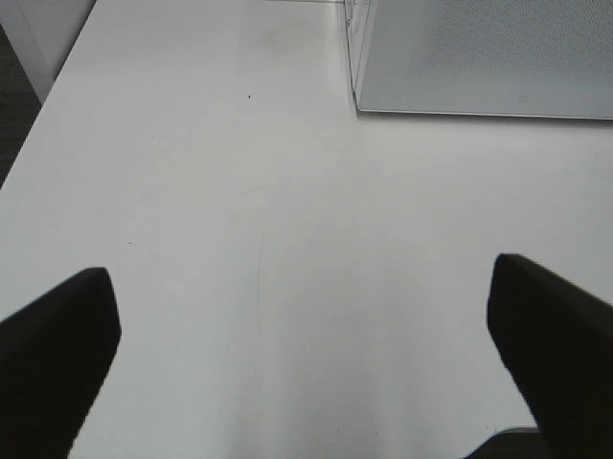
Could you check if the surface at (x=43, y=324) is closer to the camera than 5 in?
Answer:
yep
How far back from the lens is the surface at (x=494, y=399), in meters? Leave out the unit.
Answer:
0.353
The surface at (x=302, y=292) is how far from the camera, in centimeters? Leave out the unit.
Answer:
40.2
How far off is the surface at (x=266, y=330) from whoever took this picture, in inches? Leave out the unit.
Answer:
14.9
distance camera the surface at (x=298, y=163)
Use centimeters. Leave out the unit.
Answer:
50.0
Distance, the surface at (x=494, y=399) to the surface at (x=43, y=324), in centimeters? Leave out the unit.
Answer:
34.5
